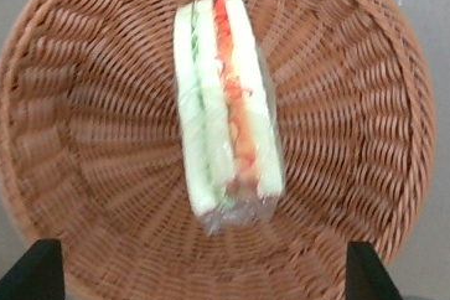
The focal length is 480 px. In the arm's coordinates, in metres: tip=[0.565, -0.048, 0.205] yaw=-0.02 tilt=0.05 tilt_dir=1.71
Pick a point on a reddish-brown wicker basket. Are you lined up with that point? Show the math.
Reddish-brown wicker basket: pixel (87, 156)
Where the gripper would land: (220, 181)
Error right in the picture ≈ -0.106 m
Error up in the picture ≈ -0.016 m, ignoring height (the point only appears above the landing spot because of the viewpoint)
Picture right, in the arm's axes = (cos(yaw), sin(yaw)) = (cos(-0.02), sin(-0.02)) = (1.000, -0.020)
Picture up, in the arm's axes = (-sin(yaw), cos(yaw)) = (0.020, 1.000)
Move = error right * picture right + error up * picture up = -0.106 * (1.000, -0.020) + (-0.016) * (0.020, 1.000) = (-0.106, -0.014) m
Target = tip + move = (0.565, -0.048) + (-0.106, -0.014) = (0.459, -0.062) m
Distance to move = sqrt((-0.106)^2 + (-0.014)^2) = 0.107 m
Lined up (within 0.02 m)? 0.107 >= 0.02, so no
